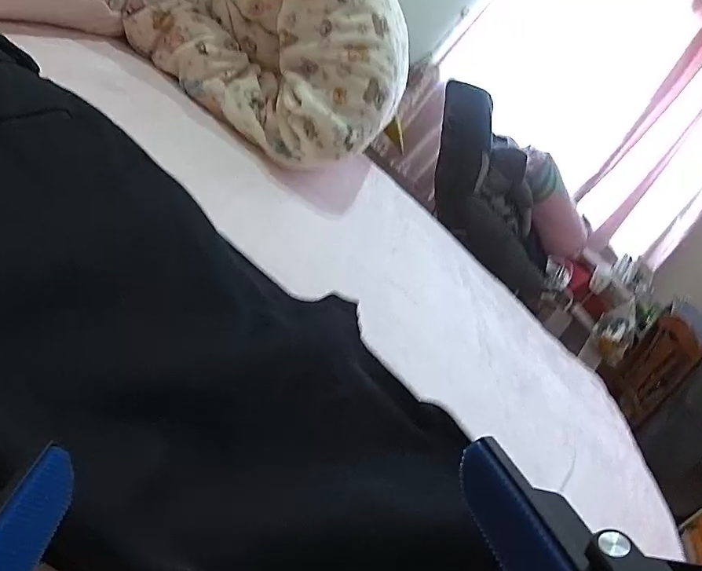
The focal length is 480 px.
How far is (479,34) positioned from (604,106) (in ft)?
2.401

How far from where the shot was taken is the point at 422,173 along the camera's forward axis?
7.733 feet

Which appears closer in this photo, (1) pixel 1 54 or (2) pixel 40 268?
(2) pixel 40 268

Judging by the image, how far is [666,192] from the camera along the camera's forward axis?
2.344m

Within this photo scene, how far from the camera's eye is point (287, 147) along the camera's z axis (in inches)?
23.10

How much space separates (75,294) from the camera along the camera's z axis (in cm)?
16.0

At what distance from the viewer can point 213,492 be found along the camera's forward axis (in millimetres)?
159

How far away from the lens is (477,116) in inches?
63.15

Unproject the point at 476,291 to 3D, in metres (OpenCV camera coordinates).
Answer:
(0.254, 0.010, 0.958)

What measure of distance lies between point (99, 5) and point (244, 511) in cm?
59.5

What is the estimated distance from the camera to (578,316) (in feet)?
7.161

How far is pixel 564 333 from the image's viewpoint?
220.9 centimetres

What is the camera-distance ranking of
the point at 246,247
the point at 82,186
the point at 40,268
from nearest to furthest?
the point at 40,268 < the point at 82,186 < the point at 246,247

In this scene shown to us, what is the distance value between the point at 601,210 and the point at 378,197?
1.960 metres

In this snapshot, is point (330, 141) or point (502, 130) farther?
point (502, 130)

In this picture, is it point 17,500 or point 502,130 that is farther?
point 502,130

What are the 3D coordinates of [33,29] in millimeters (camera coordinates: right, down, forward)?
(-330, -291, 389)

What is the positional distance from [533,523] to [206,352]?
0.153 meters

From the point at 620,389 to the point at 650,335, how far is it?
28.8 centimetres

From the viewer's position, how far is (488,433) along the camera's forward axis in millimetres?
476

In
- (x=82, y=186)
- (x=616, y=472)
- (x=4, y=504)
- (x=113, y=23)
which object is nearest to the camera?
(x=4, y=504)

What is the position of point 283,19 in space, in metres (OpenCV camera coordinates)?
(-0.075, -0.353, 0.567)

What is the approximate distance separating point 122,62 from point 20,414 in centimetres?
53.8
